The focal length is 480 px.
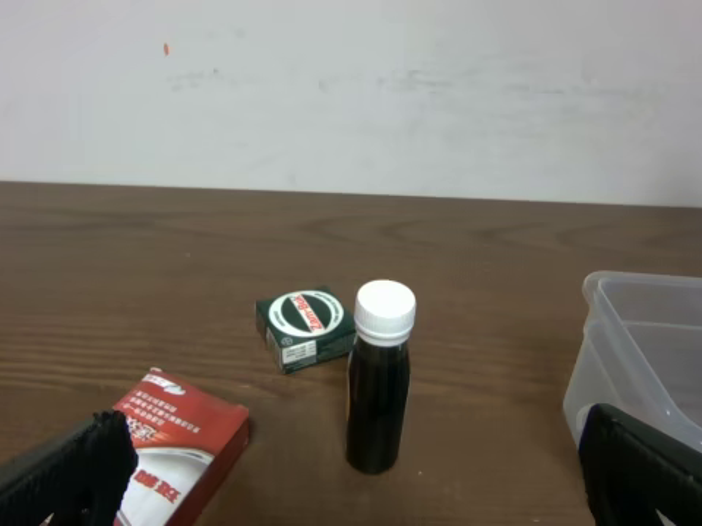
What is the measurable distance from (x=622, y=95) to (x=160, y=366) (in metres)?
0.57

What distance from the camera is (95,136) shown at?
1.909 ft

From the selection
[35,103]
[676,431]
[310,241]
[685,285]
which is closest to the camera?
[676,431]

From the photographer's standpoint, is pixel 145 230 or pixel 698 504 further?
pixel 145 230

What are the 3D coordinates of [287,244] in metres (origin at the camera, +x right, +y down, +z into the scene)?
(-0.067, -0.019, 0.502)

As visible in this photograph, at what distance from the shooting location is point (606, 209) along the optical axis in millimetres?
621

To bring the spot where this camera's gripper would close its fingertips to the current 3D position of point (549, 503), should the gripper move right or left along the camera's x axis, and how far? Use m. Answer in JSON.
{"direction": "right", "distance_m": 0.113}

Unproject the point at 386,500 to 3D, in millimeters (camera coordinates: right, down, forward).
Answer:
(20, 132, 262)

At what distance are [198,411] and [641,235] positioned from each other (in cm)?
53.1

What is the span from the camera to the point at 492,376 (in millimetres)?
349

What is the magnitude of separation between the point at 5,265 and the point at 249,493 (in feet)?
1.15

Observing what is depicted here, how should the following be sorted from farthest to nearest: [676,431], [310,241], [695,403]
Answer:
[310,241], [695,403], [676,431]

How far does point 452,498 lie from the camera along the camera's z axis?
265mm

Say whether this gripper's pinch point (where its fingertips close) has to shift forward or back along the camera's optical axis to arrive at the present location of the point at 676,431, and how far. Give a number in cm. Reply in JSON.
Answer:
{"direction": "forward", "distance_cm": 9.3}

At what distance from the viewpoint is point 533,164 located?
60.0 centimetres

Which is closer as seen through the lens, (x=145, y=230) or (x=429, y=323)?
(x=429, y=323)

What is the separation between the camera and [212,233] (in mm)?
516

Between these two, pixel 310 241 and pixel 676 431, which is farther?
pixel 310 241

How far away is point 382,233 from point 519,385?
243 millimetres

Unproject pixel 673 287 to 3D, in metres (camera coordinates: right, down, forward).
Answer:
(0.195, 0.015, 0.287)

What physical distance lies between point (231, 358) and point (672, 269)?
0.45 meters

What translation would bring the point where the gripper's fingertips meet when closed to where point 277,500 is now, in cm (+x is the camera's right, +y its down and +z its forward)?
(-3.9, 9.6, 16.3)

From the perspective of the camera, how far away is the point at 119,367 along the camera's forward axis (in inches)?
13.27

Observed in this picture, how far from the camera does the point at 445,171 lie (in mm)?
606

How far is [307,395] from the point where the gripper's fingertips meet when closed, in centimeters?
23.8

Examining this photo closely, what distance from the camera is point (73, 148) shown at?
59.0cm

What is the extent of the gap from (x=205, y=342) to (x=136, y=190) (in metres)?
0.33
